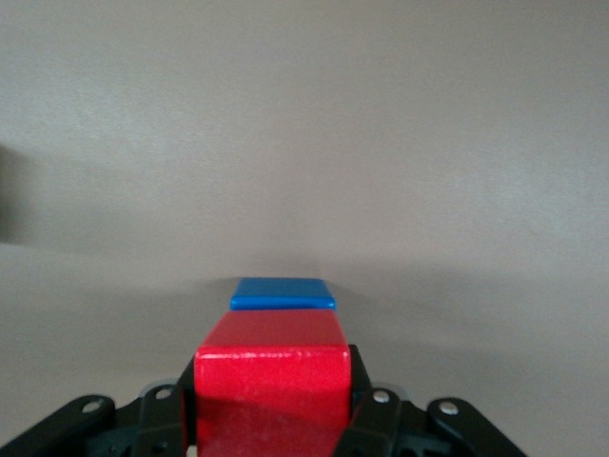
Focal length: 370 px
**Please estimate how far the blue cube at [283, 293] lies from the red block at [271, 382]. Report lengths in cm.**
roughly 6 cm

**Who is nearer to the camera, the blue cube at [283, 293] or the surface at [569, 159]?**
The blue cube at [283, 293], it seems.

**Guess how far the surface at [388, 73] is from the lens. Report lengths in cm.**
About 21 cm.

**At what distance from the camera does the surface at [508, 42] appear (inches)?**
The surface at [508, 42] sits about 8 in away.

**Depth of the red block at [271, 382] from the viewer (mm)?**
The depth is 115 mm.

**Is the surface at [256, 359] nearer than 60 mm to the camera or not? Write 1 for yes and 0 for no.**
0

